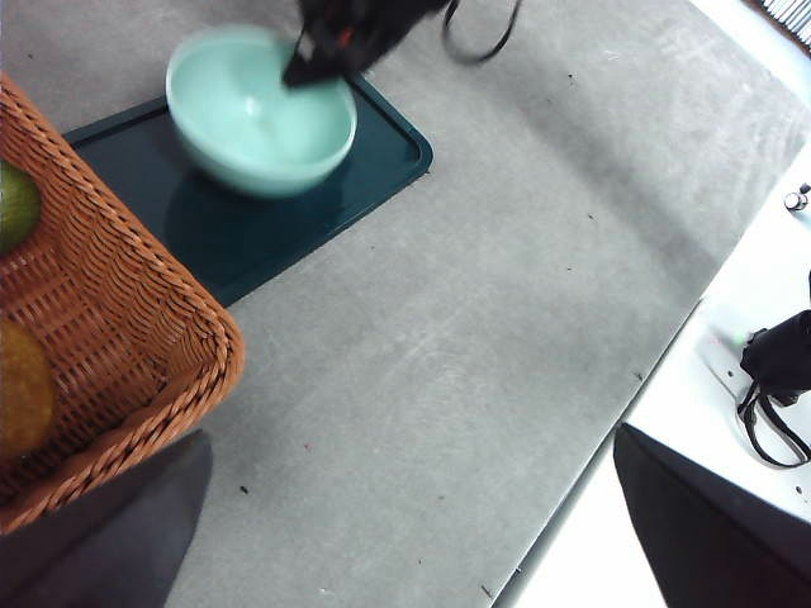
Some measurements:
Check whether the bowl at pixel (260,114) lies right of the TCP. No
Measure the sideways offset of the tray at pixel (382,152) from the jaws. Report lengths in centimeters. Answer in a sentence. The lateral move that lines the hand up with the tray at pixel (382,152) is 2.9 centimeters left.
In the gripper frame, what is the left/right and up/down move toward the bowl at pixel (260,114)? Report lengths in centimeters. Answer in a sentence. Aligning the claw with the bowl at pixel (260,114) in the gripper's own frame takes 11.6 centimeters left and 5.3 centimeters up.
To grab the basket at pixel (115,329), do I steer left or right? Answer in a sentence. With respect to the fingers, the basket at pixel (115,329) is located on the left.
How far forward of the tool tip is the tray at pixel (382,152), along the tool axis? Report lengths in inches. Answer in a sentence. The forward distance from the fingertips along the approach axis to the tray at pixel (382,152) is 15.7 inches.
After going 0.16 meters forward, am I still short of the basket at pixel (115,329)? Yes
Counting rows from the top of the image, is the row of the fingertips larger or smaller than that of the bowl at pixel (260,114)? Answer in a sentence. The row number is larger for the fingertips.
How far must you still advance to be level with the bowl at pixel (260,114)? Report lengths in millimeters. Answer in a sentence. The remaining forward travel before the fingers are even with the bowl at pixel (260,114) is 348 millimeters.
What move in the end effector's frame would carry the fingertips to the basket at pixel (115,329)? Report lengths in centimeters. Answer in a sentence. In the gripper frame, the offset from the fingertips to the basket at pixel (115,329) is 17.8 centimeters left, 6.2 centimeters down and 20.9 centimeters forward.
